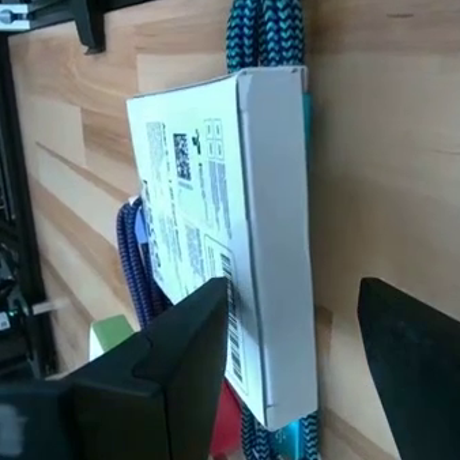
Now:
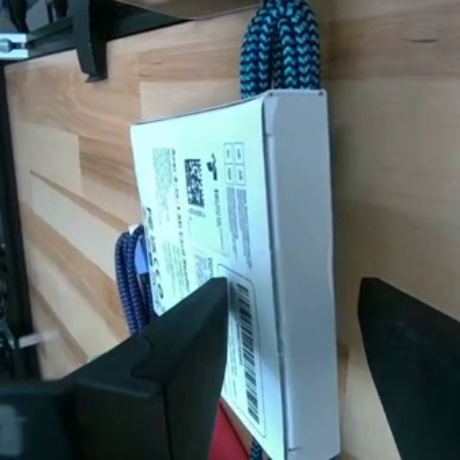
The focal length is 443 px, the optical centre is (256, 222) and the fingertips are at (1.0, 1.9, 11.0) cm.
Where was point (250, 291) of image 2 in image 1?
[231, 260]
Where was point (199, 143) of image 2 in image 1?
[185, 118]
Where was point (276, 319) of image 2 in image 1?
[254, 285]
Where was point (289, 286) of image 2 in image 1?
[264, 255]
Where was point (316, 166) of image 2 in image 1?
[290, 141]
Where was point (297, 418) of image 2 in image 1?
[274, 376]
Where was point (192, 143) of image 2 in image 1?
[179, 118]
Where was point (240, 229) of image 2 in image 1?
[221, 201]
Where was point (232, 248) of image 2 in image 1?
[215, 219]
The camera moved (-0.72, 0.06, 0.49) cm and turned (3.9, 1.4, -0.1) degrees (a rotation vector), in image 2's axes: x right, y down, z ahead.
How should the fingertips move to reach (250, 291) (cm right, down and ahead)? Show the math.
Match in image 1: (231, 260)
Lens distortion: small
Without the rotation = (231, 260) rotated by (-3.9, -1.4, 0.1) degrees = (220, 291)
Parallax in x = 220 - 250 = -30 px
Pixels from centre = 220 - 256 = -36 px
Depth = (focal length * move right - pixels from centre * move ahead) / parallax = (443 * (-0.72) - (-36) * 0.49) / (-30) = (-318.96 - (-17.64)) / (-30) = -301.32 / (-30) = 10.0 cm
Right of the camera = (x - centre x) * depth / focal length = (250 - 256) * 10.0 / 443 = -0.1 cm
Down from the camera = (y - centre y) * depth / focal length = (291 - 222) * 10.0 / 443 = 1.6 cm
From the fingertips = (right, down, depth) - fingertips = (-0.1, 1.6, 10.0) - (1.0, 1.9, 11.0) = (-1.1, -0.3, -1.0) cm
Would the fingertips close on that exact spot? yes
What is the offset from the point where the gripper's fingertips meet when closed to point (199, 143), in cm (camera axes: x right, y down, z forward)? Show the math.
Match in image 1: (185, 118)
Lens distortion: small
Without the rotation = (185, 118) rotated by (-3.9, -1.4, 0.1) degrees = (175, 149)
Parallax in x = 175 - 199 = -24 px
Pixels from centre = 175 - 256 = -81 px
Depth = (focal length * move right - pixels from centre * move ahead) / parallax = (443 * (-0.72) - (-81) * 0.49) / (-24) = (-318.96 - (-39.69)) / (-24) = -279.27 / (-24) = 11.6 cm
Right of the camera = (x - centre x) * depth / focal length = (199 - 256) * 11.6 / 443 = -1.5 cm
Down from the camera = (y - centre y) * depth / focal length = (143 - 222) * 11.6 / 443 = -2.1 cm
From the fingertips = (right, down, depth) - fingertips = (-1.5, -2.1, 11.6) - (1.0, 1.9, 11.0) = (-2.5, -4.0, 0.6) cm
Would the fingertips close on that exact spot? no
